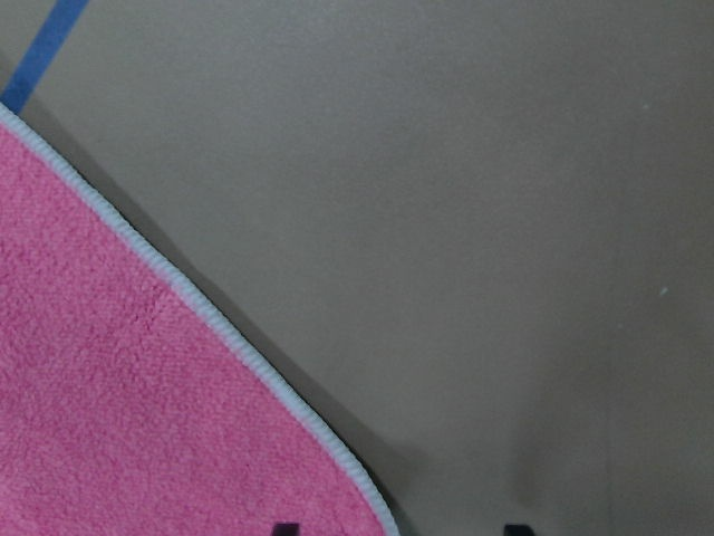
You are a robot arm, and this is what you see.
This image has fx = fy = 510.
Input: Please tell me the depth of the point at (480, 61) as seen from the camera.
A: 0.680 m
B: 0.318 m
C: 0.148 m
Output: C
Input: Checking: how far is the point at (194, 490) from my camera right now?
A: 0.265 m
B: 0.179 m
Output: B
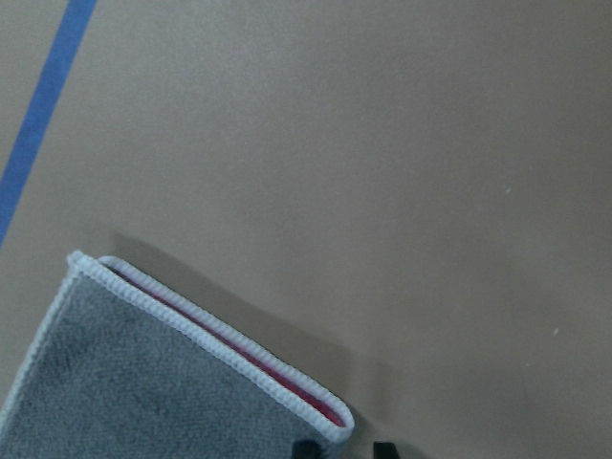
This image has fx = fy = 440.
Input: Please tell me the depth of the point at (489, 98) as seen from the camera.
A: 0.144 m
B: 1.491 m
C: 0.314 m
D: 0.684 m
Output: A
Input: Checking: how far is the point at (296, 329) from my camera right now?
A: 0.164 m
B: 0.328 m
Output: A
